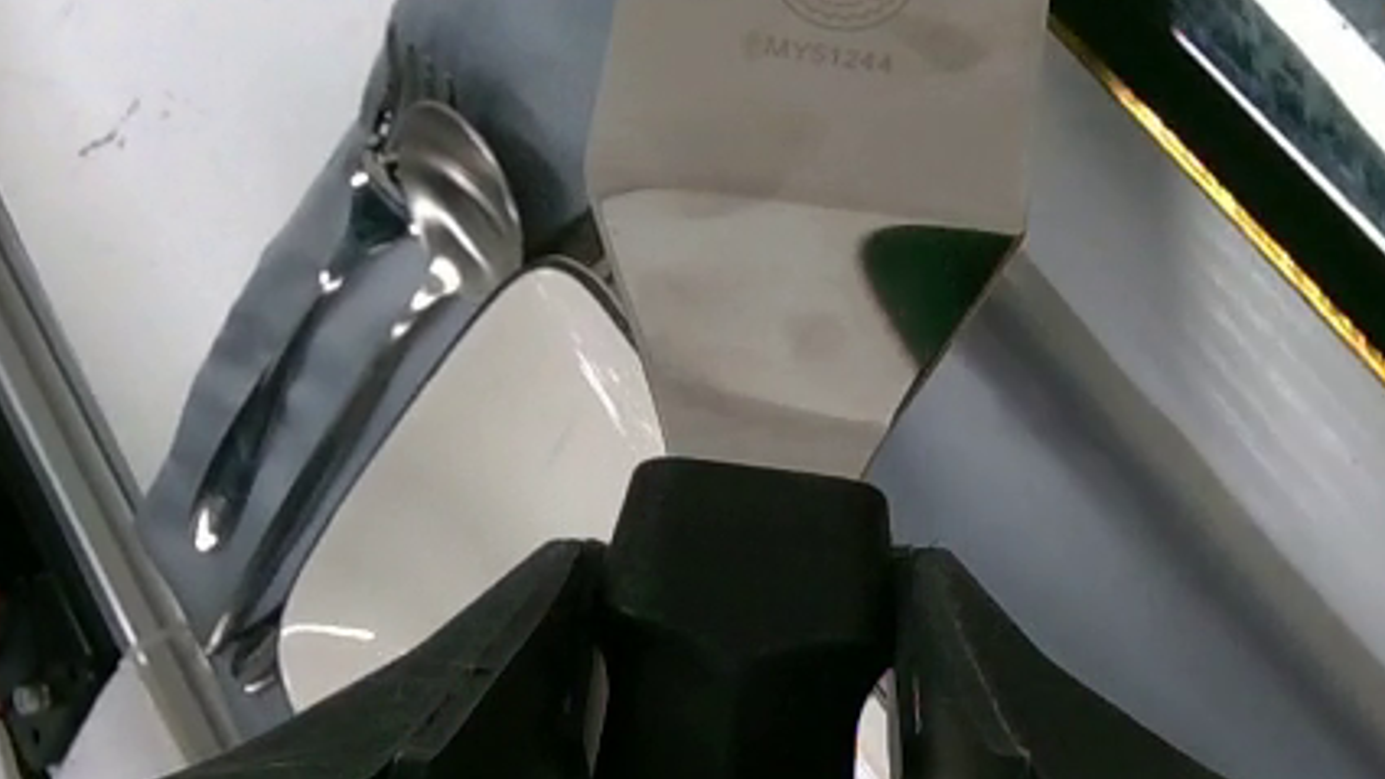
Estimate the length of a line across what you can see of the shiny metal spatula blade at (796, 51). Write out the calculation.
Actual span: about 5.6 cm
Endpoints: (615, 29), (1035, 81)
Span in the image = sqrt((1035 - 615)^2 + (81 - 29)^2) = 423 px
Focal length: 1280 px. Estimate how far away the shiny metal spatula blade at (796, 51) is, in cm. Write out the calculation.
Depth = focal length * actual span / span in the image = 1280 * 5.6 / 423 = 16.9 cm
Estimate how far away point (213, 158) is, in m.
0.381
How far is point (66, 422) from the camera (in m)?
0.438
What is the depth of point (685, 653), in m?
0.126
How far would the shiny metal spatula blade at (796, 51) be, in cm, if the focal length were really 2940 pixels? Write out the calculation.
Depth = focal length * actual span / span in the image = 2940 * 5.6 / 423 = 38.9 cm
